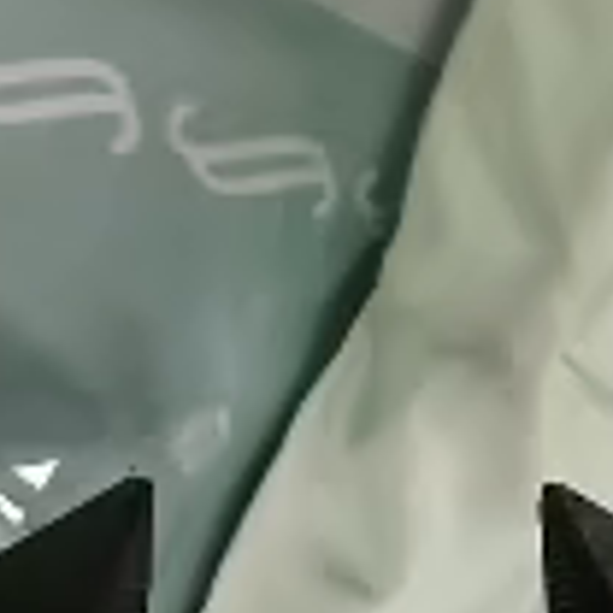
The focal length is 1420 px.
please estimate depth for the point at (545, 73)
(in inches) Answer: Roughly 8.4in.
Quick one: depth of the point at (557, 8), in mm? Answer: Roughly 205mm from the viewpoint.
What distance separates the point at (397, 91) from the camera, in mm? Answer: Close to 189mm.
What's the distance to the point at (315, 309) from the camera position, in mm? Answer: Approximately 202mm.
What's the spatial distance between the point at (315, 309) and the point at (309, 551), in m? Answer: 0.055m
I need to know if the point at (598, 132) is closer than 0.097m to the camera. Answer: no
